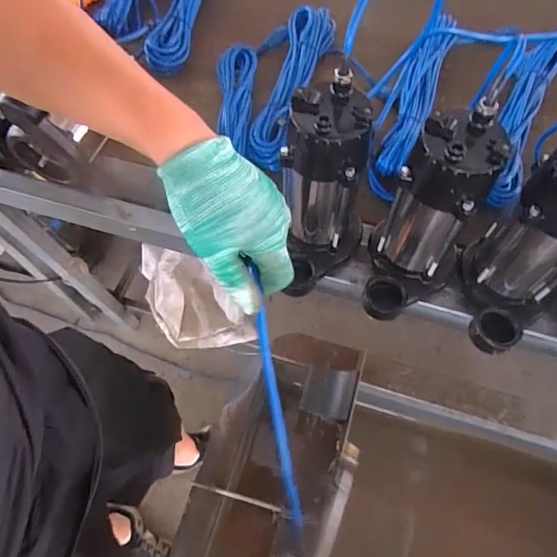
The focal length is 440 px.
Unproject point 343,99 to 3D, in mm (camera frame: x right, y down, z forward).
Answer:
(67, -186, 460)

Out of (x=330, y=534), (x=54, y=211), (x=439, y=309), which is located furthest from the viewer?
(x=54, y=211)

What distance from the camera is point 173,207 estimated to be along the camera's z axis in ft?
1.095

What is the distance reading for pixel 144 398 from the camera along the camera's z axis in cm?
63.9

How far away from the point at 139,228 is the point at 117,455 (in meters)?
0.325

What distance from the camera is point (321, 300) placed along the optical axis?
140.6cm

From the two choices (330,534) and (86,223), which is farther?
(86,223)

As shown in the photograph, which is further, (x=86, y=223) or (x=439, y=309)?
(x=86, y=223)

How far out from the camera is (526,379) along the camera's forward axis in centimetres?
132.0

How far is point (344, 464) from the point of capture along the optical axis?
39.0cm

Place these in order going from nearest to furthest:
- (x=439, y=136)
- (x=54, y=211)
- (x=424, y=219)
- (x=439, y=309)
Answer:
(x=439, y=136), (x=424, y=219), (x=439, y=309), (x=54, y=211)

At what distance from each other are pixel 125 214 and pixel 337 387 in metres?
0.402

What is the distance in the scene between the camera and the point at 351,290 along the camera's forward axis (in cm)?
63.3

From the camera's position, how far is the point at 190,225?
33.3 cm

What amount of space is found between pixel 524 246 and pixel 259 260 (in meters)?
0.348

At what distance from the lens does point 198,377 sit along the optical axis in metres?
1.365

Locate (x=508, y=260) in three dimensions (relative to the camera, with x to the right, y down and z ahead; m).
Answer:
(0.278, -0.022, 0.535)

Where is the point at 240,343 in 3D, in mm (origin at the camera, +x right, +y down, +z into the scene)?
(-106, 181, 1241)

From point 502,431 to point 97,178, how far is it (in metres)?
0.697

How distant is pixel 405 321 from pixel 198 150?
1.192 meters

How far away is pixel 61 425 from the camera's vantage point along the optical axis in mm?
420

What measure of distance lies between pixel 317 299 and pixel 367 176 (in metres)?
0.753

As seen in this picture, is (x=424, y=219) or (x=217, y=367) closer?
(x=424, y=219)
